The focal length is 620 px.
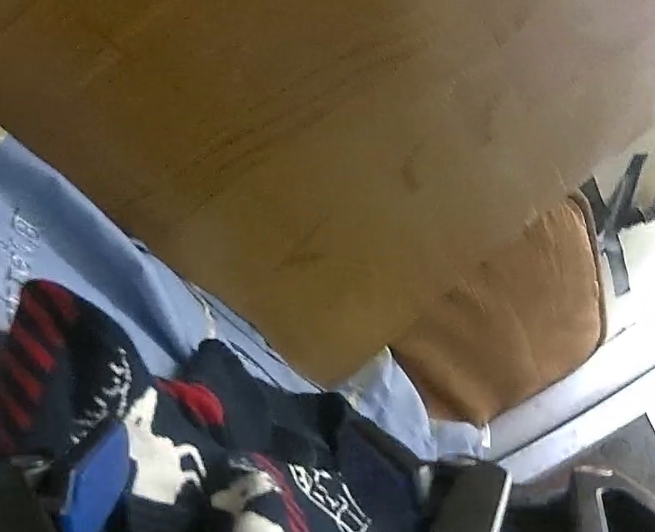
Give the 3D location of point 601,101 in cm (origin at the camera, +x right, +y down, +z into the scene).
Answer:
(16.9, -9.9, 34.3)

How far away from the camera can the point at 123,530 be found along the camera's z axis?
5.95 inches

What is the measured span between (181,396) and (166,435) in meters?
0.039

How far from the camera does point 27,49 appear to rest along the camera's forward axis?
0.212m

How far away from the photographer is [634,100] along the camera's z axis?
353 millimetres

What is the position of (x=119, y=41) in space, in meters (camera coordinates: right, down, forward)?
(-0.080, -0.090, 0.225)

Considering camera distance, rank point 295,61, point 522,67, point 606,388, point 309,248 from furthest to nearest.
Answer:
point 606,388
point 309,248
point 522,67
point 295,61

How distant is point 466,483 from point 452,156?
0.864 feet

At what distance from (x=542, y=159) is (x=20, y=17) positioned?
0.295 meters

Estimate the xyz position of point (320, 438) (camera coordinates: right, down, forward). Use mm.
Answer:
(-2, 95, 335)

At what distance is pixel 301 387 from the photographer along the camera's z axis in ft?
1.280

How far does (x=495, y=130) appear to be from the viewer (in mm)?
332

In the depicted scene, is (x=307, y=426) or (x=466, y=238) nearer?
(x=307, y=426)

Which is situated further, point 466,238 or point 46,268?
point 466,238

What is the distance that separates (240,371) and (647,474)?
55.4 centimetres

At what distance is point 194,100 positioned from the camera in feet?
0.846

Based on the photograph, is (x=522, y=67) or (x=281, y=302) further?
(x=281, y=302)

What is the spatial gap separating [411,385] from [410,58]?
252 millimetres

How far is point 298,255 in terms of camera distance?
348mm

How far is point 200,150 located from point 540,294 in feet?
0.995

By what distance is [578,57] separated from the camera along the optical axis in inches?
12.28

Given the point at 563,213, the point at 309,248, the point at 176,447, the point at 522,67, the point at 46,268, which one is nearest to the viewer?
the point at 176,447

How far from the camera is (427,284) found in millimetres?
404
